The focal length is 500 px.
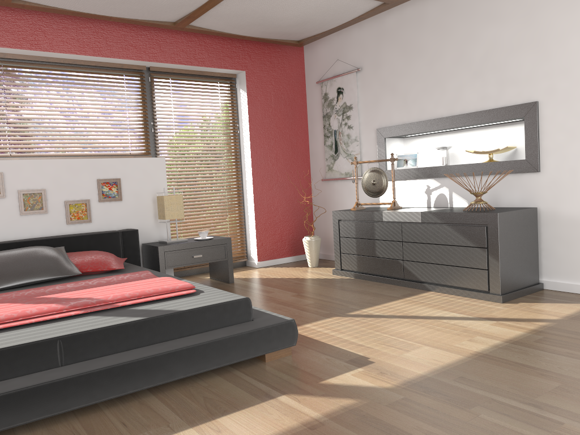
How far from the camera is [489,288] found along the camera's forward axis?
11.4 ft

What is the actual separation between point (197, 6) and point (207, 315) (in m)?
2.76

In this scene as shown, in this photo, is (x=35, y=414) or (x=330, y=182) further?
(x=330, y=182)

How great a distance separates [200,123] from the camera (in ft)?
17.1

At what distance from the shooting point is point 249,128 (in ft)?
17.6

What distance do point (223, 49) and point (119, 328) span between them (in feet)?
12.1

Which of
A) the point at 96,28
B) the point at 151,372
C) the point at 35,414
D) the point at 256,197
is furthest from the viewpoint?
the point at 256,197

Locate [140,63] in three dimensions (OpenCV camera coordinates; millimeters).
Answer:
(-1417, -1455, 4752)

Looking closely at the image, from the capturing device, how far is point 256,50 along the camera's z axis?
5382mm

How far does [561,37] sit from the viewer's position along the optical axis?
3.46 metres

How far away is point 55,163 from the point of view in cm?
416

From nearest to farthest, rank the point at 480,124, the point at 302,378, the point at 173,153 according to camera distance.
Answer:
the point at 302,378 < the point at 480,124 < the point at 173,153

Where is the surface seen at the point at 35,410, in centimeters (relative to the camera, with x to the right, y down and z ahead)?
(-95, 72, 187)

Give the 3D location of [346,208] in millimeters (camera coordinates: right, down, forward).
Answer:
(606, -94, 5399)

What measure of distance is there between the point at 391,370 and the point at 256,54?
4020mm

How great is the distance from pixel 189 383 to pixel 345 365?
0.73m

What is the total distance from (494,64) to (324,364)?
2.77 meters

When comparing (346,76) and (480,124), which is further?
(346,76)

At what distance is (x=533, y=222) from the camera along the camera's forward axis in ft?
11.9

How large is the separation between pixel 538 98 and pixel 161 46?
3319mm

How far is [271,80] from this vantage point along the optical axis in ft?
18.1

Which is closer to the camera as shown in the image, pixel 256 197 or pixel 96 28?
pixel 96 28

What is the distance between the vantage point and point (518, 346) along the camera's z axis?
2.52 metres
